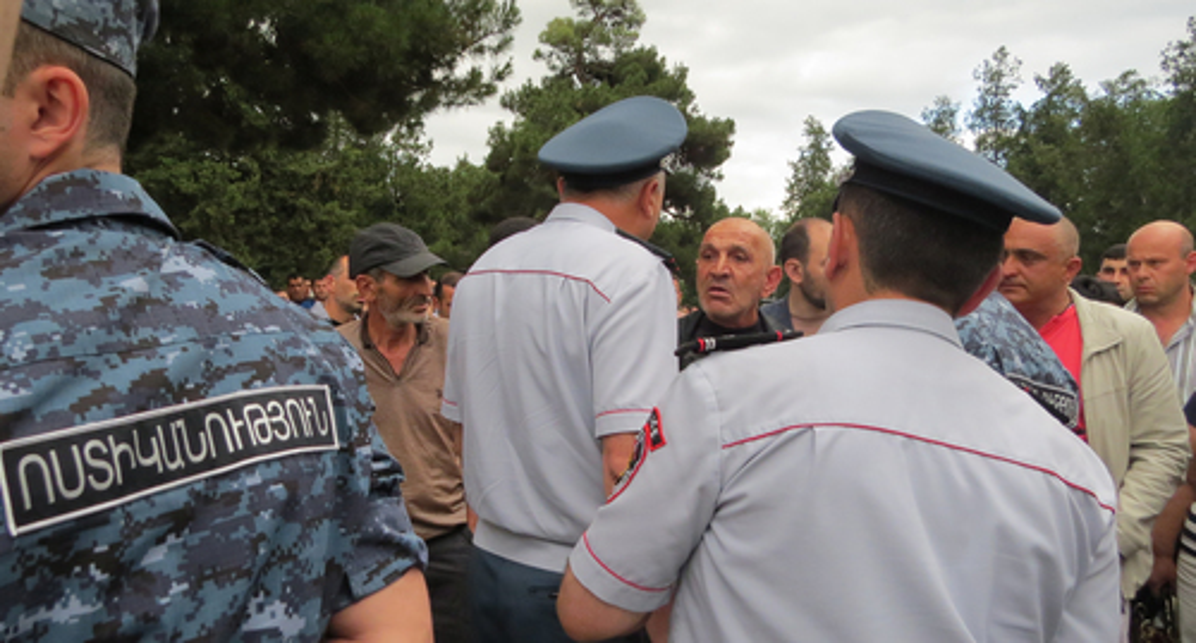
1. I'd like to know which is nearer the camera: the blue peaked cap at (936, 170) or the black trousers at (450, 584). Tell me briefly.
It's the blue peaked cap.
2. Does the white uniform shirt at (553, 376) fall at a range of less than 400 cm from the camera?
Yes
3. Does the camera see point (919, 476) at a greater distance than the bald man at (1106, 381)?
No
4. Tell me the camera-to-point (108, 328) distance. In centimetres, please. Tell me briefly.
The depth is 98.9 cm.
